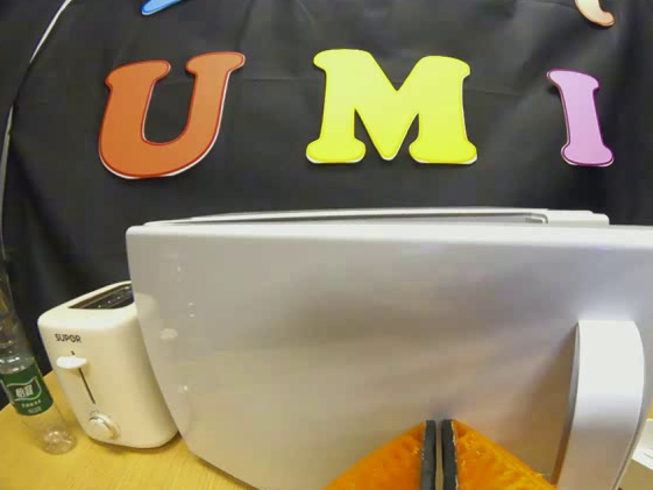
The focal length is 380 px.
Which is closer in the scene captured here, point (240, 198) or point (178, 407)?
point (178, 407)

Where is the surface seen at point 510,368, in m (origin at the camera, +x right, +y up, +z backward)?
(0.069, -0.056, -0.124)

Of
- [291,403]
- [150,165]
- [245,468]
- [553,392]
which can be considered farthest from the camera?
[150,165]

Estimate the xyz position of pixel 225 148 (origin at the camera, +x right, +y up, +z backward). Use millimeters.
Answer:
(-211, 210, -698)

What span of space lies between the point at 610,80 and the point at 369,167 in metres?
0.756

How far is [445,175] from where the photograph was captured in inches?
28.66

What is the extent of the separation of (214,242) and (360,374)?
106 millimetres

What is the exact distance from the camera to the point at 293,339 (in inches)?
6.79

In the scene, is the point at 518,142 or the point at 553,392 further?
the point at 518,142

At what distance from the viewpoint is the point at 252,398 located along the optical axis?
191 mm

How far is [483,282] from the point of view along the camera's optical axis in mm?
123

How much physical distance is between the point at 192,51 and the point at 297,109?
0.309 m

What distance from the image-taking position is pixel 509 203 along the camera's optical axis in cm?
73.5

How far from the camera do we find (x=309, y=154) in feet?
2.334

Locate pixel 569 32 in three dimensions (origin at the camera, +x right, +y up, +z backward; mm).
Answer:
(602, 708, -712)

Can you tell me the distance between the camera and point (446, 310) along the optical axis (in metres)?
0.132

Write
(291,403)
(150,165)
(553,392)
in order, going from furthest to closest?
(150,165) → (291,403) → (553,392)

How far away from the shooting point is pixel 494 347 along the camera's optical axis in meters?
0.126

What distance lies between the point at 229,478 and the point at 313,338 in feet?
0.754

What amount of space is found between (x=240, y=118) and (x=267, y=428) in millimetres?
660

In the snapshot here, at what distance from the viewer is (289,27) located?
2.272ft

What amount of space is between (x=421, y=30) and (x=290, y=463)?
90.8 cm

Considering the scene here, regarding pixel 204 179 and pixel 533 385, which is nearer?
pixel 533 385
